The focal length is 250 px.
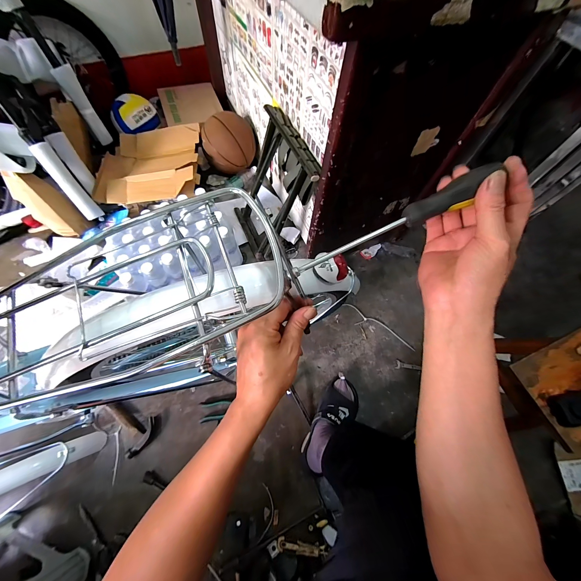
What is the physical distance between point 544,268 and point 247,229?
4.152ft

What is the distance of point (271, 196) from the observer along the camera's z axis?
3.674 ft

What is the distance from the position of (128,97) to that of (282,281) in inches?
52.56

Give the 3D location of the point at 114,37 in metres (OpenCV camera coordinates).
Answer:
(-0.773, -1.110, 1.092)

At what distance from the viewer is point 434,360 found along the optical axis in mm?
262

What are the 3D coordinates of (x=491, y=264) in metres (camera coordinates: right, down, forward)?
(0.184, -0.023, 0.227)

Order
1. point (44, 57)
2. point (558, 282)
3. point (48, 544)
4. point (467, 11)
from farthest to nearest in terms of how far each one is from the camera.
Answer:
point (558, 282) → point (44, 57) → point (48, 544) → point (467, 11)

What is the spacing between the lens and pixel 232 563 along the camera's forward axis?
622mm

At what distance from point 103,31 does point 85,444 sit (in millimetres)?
1598

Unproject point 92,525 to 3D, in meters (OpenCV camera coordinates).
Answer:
(-0.511, 0.607, 0.643)

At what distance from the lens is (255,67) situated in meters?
0.835

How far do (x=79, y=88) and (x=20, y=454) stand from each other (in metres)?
1.251

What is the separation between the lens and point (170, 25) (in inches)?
32.64

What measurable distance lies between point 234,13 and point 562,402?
136.1 cm

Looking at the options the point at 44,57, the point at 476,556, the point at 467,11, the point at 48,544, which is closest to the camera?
the point at 476,556

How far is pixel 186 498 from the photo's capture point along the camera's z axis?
24.0 cm

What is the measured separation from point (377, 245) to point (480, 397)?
0.898m

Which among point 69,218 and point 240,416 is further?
point 69,218

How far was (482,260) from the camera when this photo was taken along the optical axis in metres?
0.231

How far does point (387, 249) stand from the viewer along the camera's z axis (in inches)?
41.59

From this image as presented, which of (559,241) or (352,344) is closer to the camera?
(352,344)

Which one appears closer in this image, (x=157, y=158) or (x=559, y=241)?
(x=157, y=158)

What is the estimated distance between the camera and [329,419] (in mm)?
691
